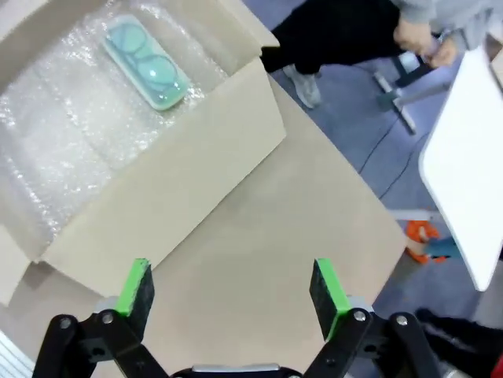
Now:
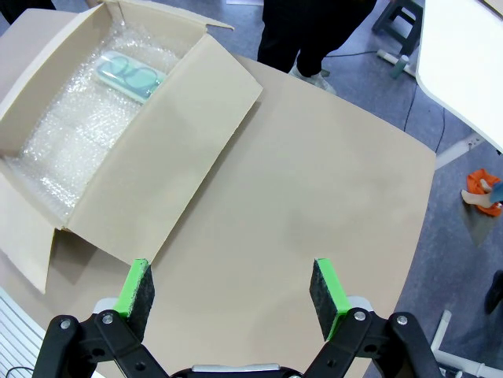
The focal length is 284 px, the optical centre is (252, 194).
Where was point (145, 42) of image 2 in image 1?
[171, 15]
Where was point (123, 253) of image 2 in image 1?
[102, 287]
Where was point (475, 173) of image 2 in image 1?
[418, 221]
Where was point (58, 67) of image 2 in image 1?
[59, 15]
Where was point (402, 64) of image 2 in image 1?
[393, 95]
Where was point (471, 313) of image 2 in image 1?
hidden
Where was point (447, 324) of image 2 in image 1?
hidden
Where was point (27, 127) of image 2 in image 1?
[1, 82]
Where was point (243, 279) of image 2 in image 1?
[211, 321]
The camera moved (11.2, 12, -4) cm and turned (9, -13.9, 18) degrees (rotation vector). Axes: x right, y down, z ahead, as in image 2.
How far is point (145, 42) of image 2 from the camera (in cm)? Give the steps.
Same point in image 1: (171, 15)
Lens distortion: too large to triangulate
Estimated depth: about 46.4 cm
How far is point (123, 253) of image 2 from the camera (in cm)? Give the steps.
Same point in image 1: (102, 287)
Lens distortion: too large to triangulate
Estimated depth: about 34.5 cm
